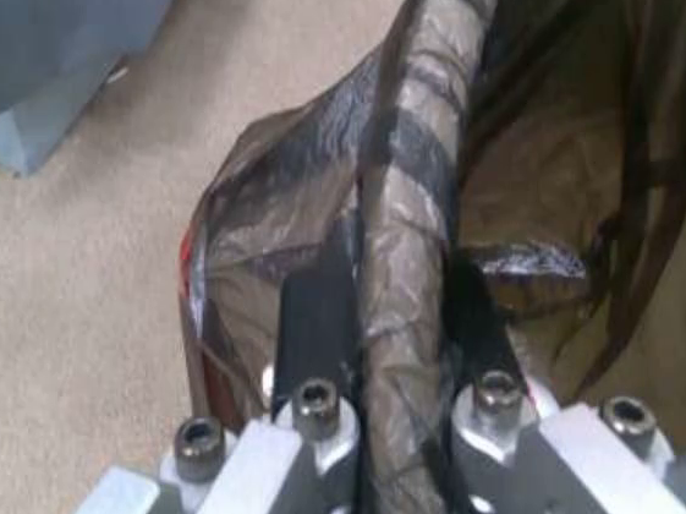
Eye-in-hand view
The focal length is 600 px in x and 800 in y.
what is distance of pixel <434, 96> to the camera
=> 4.6 in
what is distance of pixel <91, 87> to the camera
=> 22.5 in
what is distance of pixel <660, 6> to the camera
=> 7.9 in
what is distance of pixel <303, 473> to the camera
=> 3.5 in
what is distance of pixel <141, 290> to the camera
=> 20.6 in
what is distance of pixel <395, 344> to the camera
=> 4.0 in
